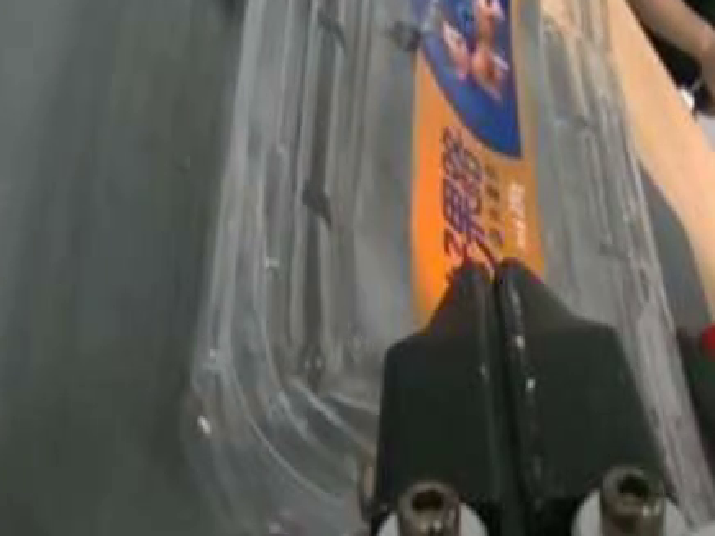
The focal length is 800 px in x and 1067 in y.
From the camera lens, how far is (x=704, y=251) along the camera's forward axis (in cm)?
53.1

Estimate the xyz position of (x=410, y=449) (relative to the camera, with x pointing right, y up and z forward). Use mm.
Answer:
(8, -19, 109)

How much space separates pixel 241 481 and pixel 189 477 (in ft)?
0.039

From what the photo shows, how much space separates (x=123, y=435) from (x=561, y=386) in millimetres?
65

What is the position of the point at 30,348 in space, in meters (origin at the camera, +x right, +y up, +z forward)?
(-0.045, -0.008, 0.114)

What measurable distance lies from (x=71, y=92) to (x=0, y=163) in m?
0.019

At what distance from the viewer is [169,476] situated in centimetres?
12.4

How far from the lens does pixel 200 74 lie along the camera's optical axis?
165mm

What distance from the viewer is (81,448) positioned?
114 millimetres

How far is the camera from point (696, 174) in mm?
633

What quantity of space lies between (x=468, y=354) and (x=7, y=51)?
81 mm

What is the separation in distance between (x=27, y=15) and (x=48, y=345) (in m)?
0.045

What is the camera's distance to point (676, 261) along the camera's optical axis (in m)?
0.447

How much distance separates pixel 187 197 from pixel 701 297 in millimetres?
397

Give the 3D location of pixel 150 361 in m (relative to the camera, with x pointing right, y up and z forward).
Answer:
(-0.032, -0.011, 0.129)

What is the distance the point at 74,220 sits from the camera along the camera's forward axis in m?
0.127

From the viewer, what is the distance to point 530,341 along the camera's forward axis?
0.408ft

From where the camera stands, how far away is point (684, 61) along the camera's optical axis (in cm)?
176.9
